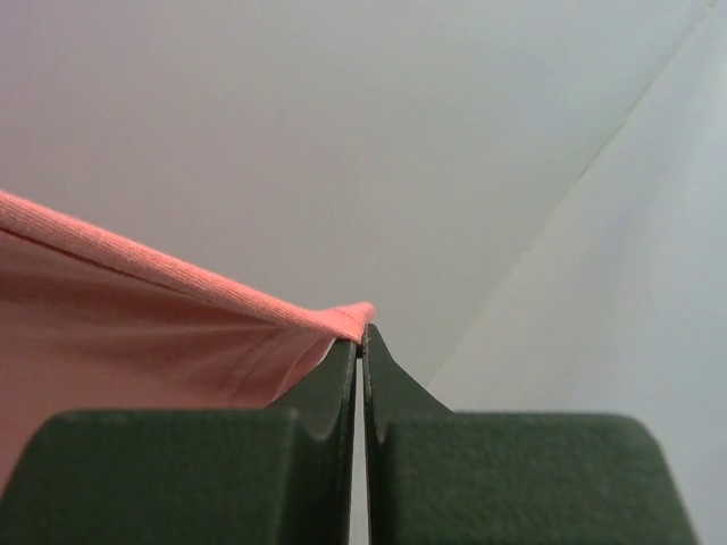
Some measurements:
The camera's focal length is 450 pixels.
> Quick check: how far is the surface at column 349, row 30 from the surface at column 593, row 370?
about 14.3 in
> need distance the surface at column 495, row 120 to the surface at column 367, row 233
about 6.7 in
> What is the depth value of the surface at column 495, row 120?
about 17.4 in
